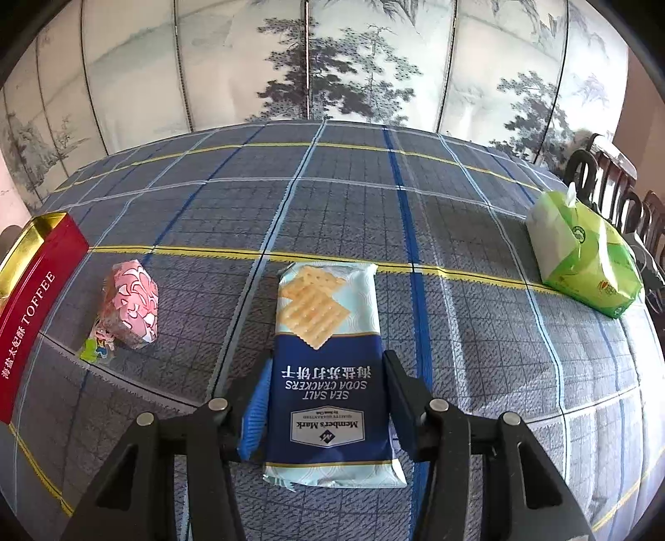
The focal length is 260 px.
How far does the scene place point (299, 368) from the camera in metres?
0.107

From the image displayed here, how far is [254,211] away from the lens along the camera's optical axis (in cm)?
20.6

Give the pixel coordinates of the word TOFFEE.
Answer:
(33, 308)

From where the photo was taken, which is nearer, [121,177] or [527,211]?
[527,211]

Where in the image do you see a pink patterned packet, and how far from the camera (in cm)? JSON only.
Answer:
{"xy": [133, 308], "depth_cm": 11.3}

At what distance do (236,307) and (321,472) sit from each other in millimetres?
103

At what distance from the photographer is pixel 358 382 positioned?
0.103 meters

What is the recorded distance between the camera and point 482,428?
0.210 ft

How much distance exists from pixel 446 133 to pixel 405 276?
37.82 inches

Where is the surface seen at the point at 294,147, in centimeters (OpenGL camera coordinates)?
(-4.4, 18.6, -30.0)

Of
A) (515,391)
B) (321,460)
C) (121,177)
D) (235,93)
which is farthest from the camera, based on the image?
(235,93)

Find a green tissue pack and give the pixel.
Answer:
(586, 262)

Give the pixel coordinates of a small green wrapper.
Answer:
(94, 350)

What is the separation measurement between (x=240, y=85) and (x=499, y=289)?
97.1 centimetres

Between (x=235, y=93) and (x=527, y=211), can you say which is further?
(x=235, y=93)

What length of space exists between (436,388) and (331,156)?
272mm

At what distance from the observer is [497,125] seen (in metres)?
0.690

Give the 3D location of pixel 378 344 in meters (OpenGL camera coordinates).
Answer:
(0.024, -0.026, -0.114)

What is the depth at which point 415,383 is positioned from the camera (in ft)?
0.290

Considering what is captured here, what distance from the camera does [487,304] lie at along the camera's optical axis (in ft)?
0.490

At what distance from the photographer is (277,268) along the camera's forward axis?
0.545 feet
